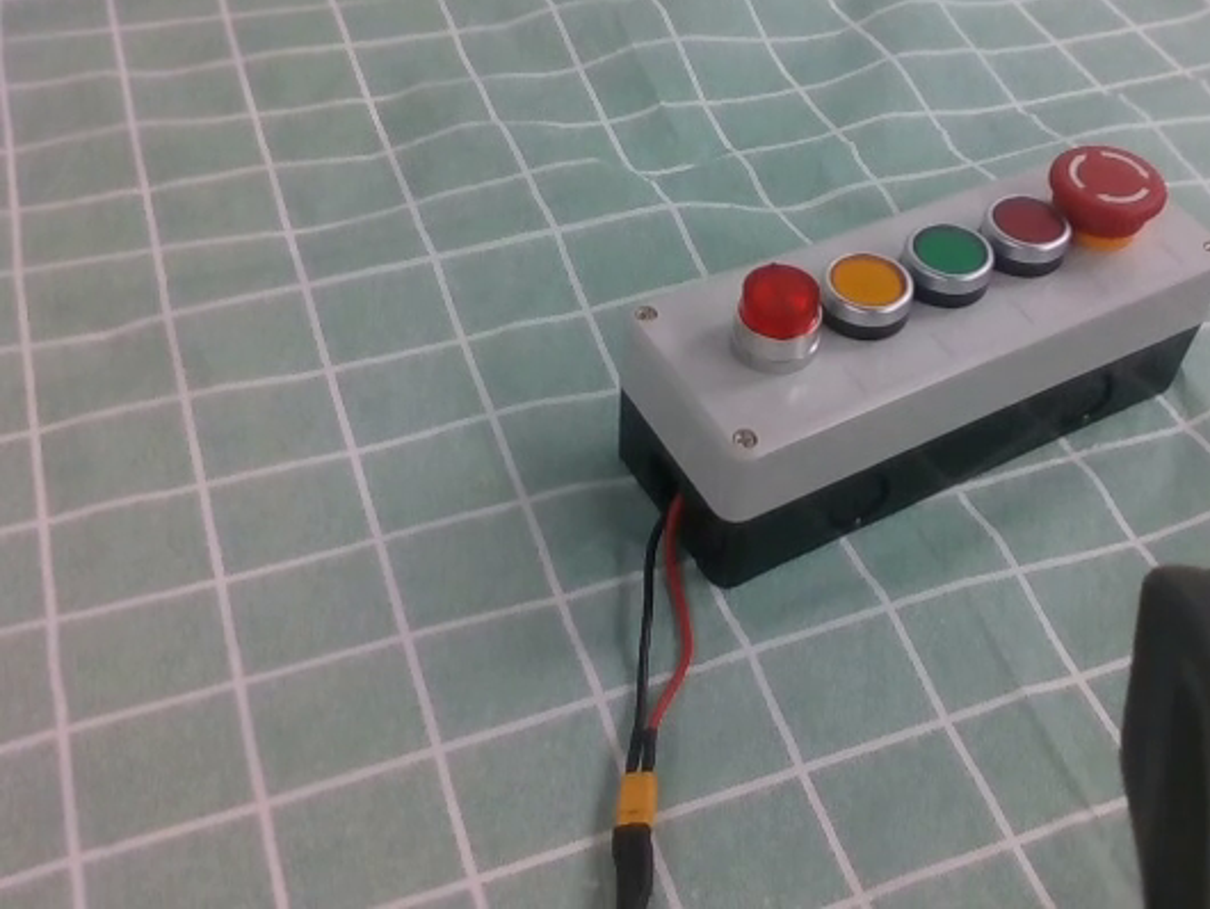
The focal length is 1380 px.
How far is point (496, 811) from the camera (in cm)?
38.1
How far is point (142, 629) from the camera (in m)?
0.41
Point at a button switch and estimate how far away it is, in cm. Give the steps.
Location: (1028, 234)
Opposite edges: (985, 235), (1069, 235)
Size in the image = 1069 - 985 = 84 px
Physical size ~ 2.8 cm
Distance = focal length * physical size / size in the image = 1380 * 2.8 / 84 = 46.0 cm
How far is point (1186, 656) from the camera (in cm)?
10.1
